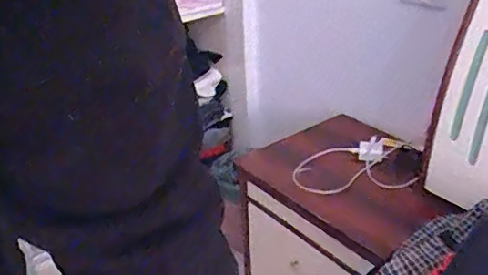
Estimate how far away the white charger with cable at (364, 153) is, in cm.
112.2
